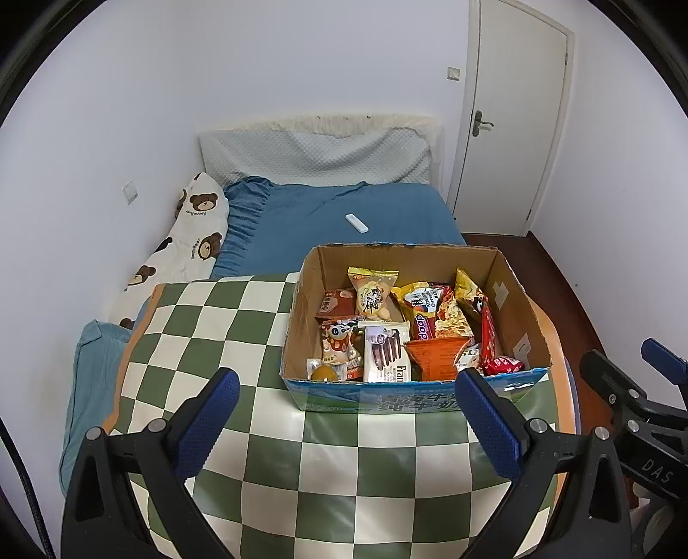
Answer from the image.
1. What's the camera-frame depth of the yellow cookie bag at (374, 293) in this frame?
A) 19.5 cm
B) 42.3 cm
B)
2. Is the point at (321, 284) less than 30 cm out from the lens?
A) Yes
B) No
B)
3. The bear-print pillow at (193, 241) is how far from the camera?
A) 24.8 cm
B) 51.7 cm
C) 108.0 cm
C)
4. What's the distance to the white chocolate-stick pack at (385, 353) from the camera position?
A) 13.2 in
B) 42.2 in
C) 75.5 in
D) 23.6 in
A)
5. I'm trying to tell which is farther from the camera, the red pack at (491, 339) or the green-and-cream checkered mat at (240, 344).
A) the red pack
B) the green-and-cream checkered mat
B)
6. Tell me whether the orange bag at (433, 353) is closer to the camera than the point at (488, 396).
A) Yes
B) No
B)
